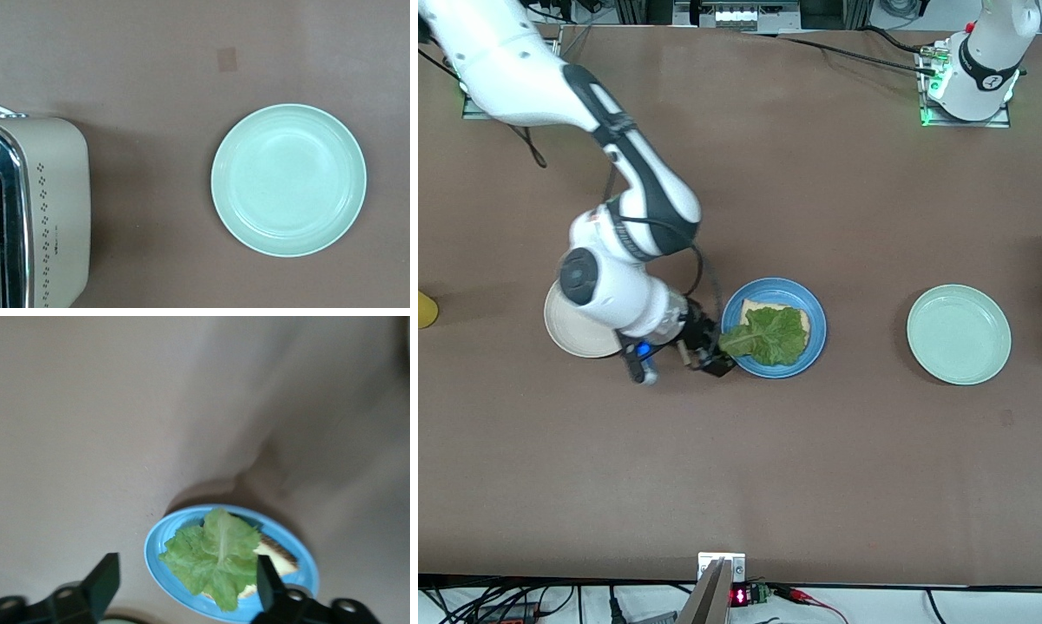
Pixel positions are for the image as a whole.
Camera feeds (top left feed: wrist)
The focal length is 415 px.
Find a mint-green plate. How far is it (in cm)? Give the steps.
Position in the image: (288, 179)
Opposite edges: (210, 180), (366, 180)
Apparent size = 366 - 210 = 156 px
Physical size ≈ 20.0 cm
Distance = focal length × physical size / apparent size = 415 × 20.0 / 156 = 53.2 cm
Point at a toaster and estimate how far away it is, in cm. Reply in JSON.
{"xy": [39, 213], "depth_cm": 39.6}
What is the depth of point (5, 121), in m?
0.39
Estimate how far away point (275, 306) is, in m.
0.57
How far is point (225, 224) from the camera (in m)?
0.53
